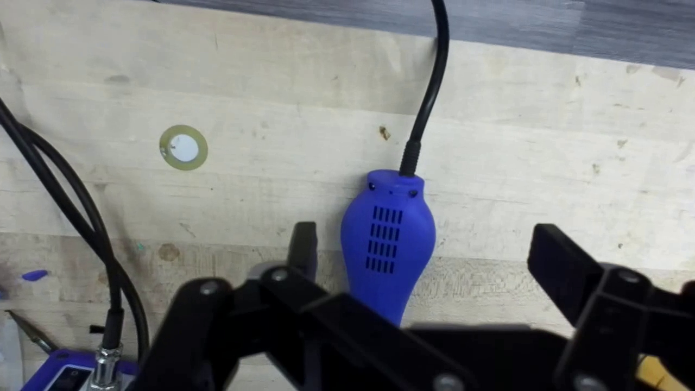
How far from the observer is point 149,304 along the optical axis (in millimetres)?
261

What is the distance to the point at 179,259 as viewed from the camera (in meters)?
0.253

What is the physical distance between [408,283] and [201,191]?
0.135 meters

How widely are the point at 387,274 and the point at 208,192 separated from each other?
0.118 m

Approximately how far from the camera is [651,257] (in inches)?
11.28

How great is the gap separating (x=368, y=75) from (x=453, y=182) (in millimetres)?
86

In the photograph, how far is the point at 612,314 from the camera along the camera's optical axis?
0.093 meters

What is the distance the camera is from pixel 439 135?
245mm

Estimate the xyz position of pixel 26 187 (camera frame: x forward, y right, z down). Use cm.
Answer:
(23.1, -18.7, -0.5)

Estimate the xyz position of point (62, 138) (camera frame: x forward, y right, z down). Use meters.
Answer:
(0.225, -0.162, -0.033)

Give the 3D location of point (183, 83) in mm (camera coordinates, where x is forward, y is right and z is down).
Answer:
(222, -92, -63)

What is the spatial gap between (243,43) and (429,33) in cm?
10.4

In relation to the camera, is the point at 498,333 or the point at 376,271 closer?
the point at 498,333

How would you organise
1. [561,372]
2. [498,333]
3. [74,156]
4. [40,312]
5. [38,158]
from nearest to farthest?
[561,372], [498,333], [38,158], [74,156], [40,312]

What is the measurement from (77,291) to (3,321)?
1.93 inches

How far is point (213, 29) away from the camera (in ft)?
0.706

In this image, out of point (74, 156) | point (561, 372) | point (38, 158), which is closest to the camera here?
point (561, 372)

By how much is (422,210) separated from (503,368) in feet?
0.462

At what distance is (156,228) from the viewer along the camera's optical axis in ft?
0.807

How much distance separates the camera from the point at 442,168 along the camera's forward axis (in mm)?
251

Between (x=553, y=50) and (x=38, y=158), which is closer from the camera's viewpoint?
(x=38, y=158)

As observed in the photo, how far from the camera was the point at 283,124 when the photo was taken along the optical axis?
9.20 inches

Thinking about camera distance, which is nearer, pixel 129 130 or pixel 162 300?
pixel 129 130
